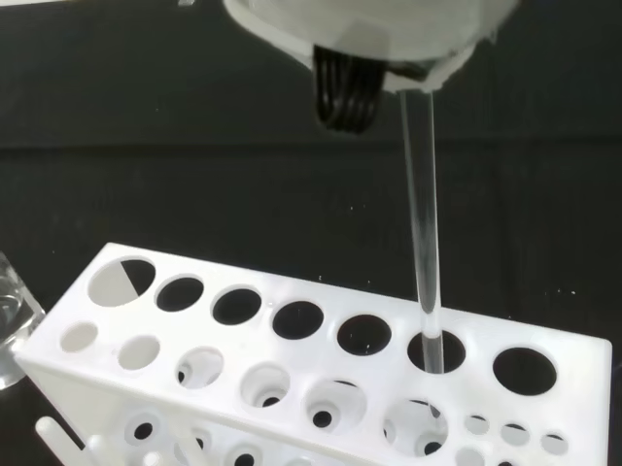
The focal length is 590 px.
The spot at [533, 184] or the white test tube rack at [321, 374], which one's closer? white test tube rack at [321, 374]
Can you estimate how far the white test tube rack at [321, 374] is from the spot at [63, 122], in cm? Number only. 43.8
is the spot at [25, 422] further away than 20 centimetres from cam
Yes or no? Yes.
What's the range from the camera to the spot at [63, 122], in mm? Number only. 557
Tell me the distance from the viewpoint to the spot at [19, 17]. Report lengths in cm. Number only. 75.8
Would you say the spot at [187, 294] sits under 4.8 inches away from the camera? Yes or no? No.
